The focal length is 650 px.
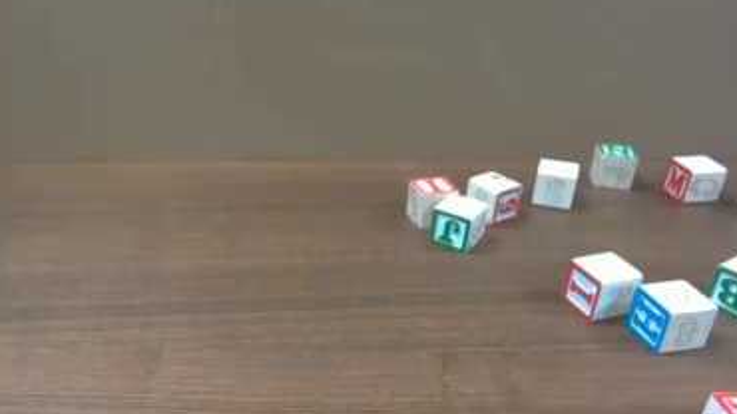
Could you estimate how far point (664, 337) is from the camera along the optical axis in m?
0.389

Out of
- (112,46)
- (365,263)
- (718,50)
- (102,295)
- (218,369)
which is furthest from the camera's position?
(718,50)

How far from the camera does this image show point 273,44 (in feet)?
1.892

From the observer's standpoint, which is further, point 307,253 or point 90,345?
point 307,253

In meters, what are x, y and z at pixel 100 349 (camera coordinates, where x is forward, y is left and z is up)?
(0.360, 0.158, -0.084)

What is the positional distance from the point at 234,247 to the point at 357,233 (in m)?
0.094

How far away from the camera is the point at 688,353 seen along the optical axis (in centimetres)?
39.4

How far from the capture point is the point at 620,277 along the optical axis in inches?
16.12

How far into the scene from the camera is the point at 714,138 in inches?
25.96

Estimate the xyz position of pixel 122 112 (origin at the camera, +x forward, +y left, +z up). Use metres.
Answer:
(0.587, 0.232, 0.090)

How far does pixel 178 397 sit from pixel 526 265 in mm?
257

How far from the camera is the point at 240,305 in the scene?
407 millimetres

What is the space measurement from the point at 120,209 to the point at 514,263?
12.20 inches

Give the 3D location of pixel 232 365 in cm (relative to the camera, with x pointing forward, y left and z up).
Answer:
(35.6, 7.8, -9.0)

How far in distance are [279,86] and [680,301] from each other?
14.39 inches

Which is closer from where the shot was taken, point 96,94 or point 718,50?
point 96,94

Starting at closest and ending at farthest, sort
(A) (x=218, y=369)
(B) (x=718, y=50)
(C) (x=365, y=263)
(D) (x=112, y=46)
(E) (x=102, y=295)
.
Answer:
1. (A) (x=218, y=369)
2. (E) (x=102, y=295)
3. (C) (x=365, y=263)
4. (D) (x=112, y=46)
5. (B) (x=718, y=50)

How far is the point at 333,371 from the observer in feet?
1.171

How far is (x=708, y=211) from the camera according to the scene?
0.556 m

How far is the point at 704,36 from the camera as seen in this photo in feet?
2.021

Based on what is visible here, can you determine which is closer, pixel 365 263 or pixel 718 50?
pixel 365 263

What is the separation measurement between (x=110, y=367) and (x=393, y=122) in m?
0.362

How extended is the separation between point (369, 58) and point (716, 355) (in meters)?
0.352
